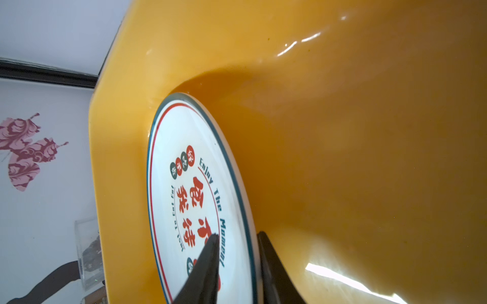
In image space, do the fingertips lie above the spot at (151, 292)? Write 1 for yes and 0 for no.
1
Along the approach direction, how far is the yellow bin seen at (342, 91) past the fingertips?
approximately 0.9 inches
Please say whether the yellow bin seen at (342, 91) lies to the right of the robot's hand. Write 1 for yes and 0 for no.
1
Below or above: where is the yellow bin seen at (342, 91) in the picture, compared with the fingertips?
above
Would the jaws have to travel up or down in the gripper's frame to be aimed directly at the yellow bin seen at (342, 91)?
up
